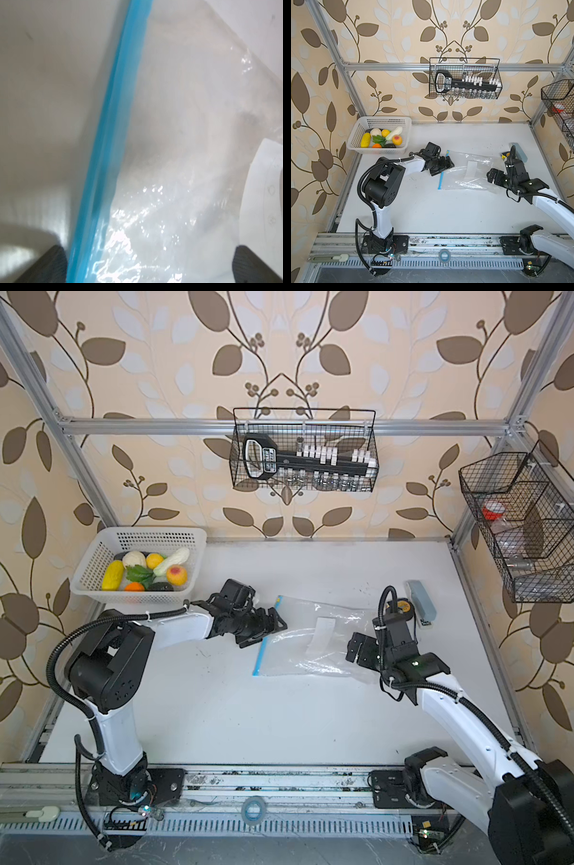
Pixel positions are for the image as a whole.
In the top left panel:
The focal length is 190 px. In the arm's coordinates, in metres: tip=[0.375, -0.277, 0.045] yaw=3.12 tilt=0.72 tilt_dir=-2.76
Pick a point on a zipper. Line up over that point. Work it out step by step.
Zipper: pixel (112, 128)
Going straight down, the gripper lands at: (118, 229)
Gap right in the image ≈ -0.003 m
Gap up in the image ≈ 0.060 m
Image right, in the arm's axes = (cos(yaw), sin(yaw)) = (cos(3.12), sin(3.12)) = (-1.000, 0.022)
Image up, in the arm's axes = (-sin(yaw), cos(yaw)) = (-0.022, -1.000)
Move = gap right * image right + gap up * image up = -0.003 * (-1.000, 0.022) + 0.060 * (-0.022, -1.000) = (0.002, -0.060) m
Target = tip + move = (0.375, -0.277) + (0.002, -0.060) = (0.377, -0.337) m
Distance to move = sqrt(0.002^2 + (-0.060)^2) = 0.060 m
Already lined up (within 0.02 m)? 0.060 >= 0.02, so no
